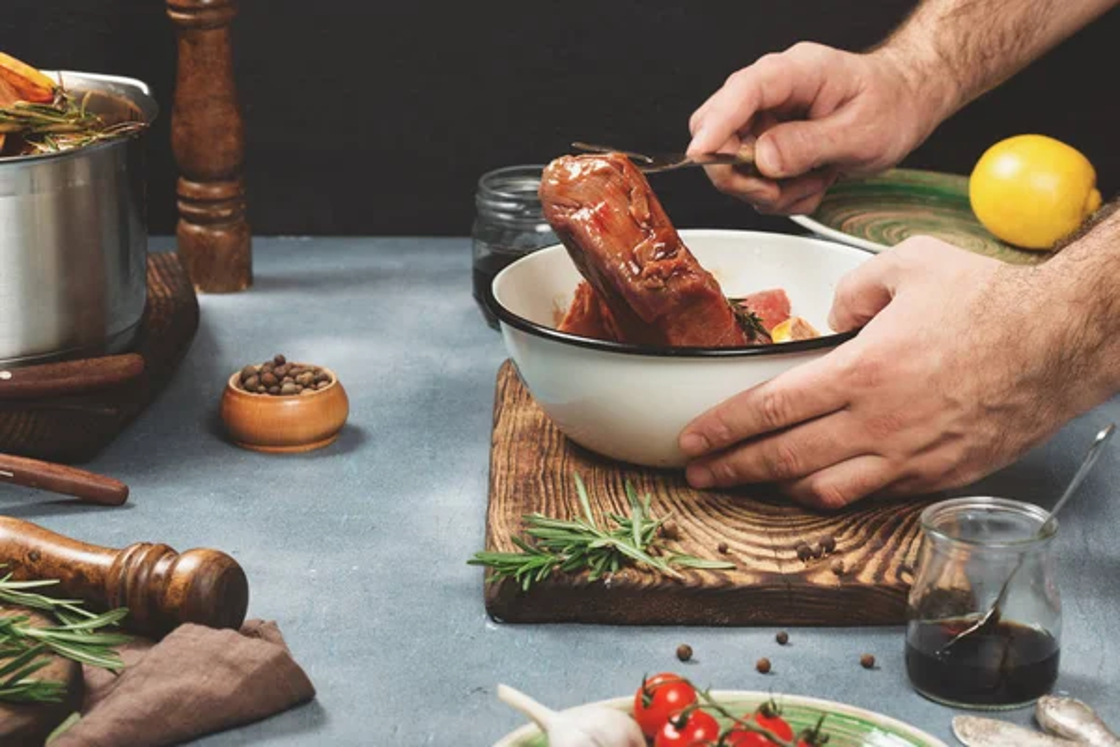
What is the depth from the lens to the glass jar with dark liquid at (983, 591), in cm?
103.5
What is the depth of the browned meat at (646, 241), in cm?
119.4
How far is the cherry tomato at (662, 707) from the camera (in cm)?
98.1
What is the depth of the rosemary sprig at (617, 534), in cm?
113.3
